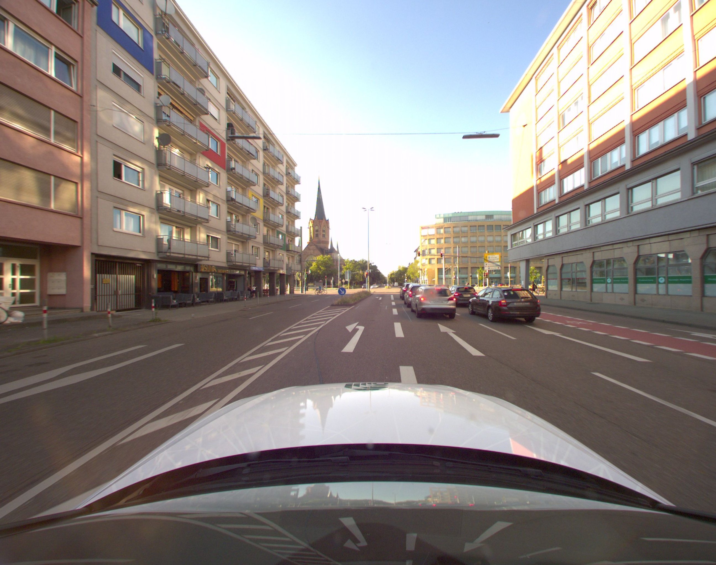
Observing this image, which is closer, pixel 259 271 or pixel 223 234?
pixel 223 234

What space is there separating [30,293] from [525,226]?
37.4 metres

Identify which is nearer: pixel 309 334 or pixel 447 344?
pixel 447 344

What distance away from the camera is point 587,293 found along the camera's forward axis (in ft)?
66.4

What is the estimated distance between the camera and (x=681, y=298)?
13777mm

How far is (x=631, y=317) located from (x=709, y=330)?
367cm

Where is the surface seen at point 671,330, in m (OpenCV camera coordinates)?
(10.75, 1.71, 9.35)

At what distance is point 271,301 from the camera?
85.0 ft

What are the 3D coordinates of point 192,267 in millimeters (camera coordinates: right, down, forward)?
(-13200, -1001, 20751)

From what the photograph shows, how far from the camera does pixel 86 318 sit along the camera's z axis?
11556 millimetres

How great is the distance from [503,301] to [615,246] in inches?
530

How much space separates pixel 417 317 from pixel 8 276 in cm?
1818

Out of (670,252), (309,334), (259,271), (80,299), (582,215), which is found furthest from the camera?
(259,271)

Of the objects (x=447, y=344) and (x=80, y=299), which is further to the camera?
(x=80, y=299)

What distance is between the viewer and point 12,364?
577 centimetres

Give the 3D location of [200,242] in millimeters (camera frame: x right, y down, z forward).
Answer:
(-12835, -3032, 21108)

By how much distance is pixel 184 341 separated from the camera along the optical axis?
7897 millimetres

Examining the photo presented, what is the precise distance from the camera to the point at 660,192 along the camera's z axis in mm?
14830

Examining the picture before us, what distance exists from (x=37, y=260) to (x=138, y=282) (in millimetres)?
4539

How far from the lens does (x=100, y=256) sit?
46.8ft

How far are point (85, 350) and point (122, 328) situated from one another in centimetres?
363

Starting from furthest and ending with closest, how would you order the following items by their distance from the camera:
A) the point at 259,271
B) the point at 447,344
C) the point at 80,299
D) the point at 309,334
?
the point at 259,271 → the point at 80,299 → the point at 309,334 → the point at 447,344

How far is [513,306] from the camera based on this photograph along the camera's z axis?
10.4 m
